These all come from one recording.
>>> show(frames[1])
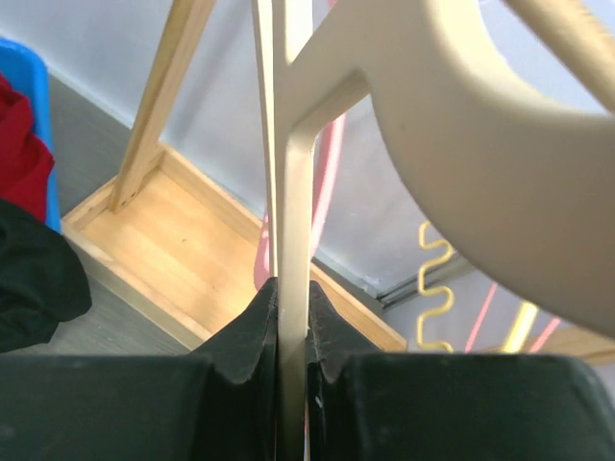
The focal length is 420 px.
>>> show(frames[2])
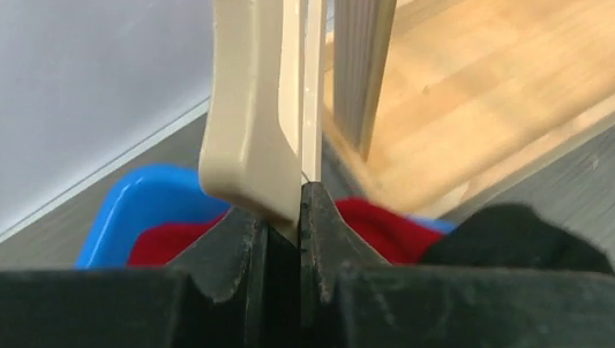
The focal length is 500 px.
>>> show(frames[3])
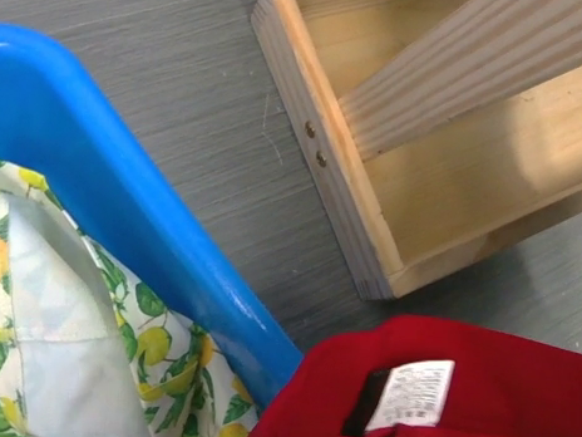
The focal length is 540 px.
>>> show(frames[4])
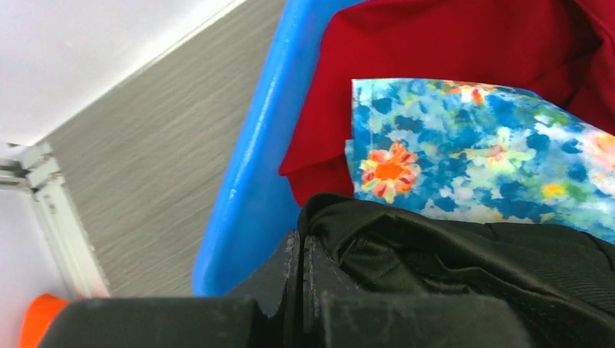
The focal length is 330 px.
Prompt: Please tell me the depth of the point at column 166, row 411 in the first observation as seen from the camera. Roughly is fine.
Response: 3 centimetres

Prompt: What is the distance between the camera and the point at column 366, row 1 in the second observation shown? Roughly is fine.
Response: 29 centimetres

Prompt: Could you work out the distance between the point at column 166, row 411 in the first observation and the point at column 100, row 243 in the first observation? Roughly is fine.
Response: 63 centimetres

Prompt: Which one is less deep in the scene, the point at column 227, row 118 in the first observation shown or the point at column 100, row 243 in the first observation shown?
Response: the point at column 100, row 243 in the first observation shown

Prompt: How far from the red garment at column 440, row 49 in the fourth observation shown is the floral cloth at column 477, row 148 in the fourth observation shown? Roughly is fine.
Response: 7 centimetres

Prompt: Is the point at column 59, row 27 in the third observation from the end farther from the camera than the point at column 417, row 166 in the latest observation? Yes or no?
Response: yes

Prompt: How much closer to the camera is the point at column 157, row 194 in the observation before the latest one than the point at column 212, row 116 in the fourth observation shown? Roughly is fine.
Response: 15 centimetres

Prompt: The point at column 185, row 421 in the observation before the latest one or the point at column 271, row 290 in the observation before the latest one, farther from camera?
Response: the point at column 271, row 290 in the observation before the latest one

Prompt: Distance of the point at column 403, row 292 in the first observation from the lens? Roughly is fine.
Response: 85 centimetres

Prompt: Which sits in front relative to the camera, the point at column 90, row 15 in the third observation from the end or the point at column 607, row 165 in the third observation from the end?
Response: the point at column 90, row 15 in the third observation from the end

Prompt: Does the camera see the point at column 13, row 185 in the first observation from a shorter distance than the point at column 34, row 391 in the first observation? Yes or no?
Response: no

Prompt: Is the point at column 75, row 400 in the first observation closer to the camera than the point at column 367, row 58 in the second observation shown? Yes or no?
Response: yes

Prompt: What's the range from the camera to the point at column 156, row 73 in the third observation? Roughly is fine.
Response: 35 centimetres

